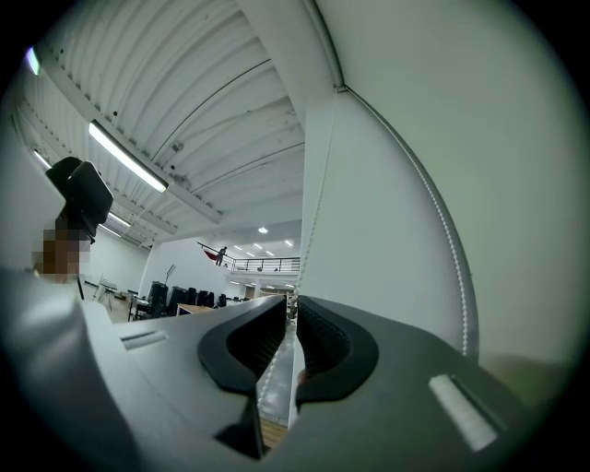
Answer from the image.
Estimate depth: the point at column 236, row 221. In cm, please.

About 198.6 cm.

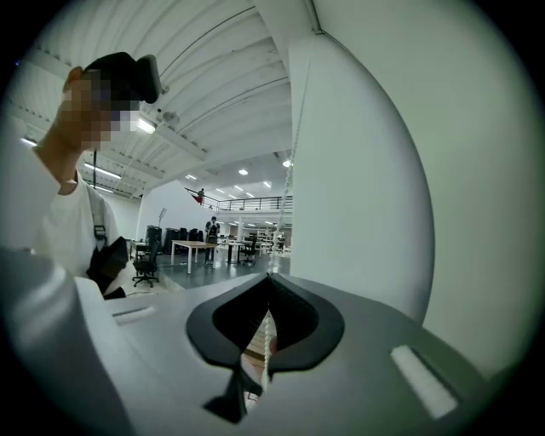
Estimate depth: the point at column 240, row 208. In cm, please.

About 475.9 cm.

